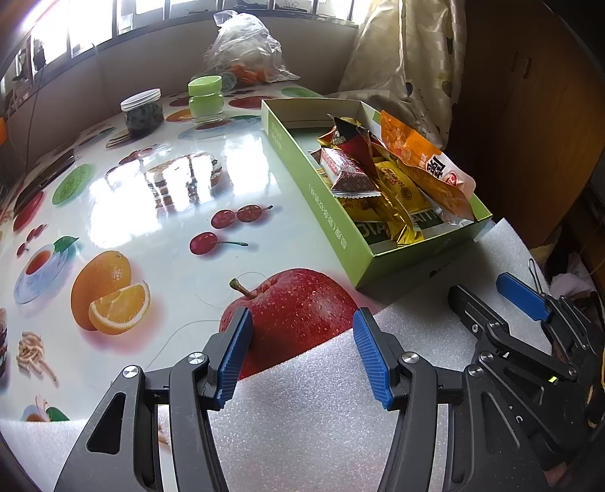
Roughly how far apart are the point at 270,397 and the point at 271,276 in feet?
0.238

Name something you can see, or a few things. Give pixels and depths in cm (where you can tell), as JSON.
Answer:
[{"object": "crumpled clear plastic bag", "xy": [245, 49]}, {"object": "glossy fruit-patterned tablecloth", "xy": [170, 227], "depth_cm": 15.9}, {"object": "green-lidded jar", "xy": [205, 99], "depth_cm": 25.7}]

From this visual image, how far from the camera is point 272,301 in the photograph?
13.4cm

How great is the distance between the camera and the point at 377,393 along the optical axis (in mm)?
71

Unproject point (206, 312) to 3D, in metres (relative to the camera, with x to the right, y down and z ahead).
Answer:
(-0.055, 0.034, 0.125)

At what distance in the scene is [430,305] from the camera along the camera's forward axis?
13.3cm

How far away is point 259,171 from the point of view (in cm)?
20.8

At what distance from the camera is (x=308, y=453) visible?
0.080 m

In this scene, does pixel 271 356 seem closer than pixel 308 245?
Yes

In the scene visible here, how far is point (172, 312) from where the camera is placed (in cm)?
12.2

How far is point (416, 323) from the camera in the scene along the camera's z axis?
12.6 cm

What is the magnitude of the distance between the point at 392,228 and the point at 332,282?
0.195ft

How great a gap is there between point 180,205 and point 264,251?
0.287 feet

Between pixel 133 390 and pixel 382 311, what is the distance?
0.424 ft

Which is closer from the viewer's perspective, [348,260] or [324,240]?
[348,260]

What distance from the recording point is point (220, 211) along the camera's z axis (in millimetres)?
172

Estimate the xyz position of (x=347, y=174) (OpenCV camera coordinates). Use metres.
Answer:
(0.030, -0.052, 0.144)

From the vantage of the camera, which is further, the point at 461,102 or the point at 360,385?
the point at 461,102
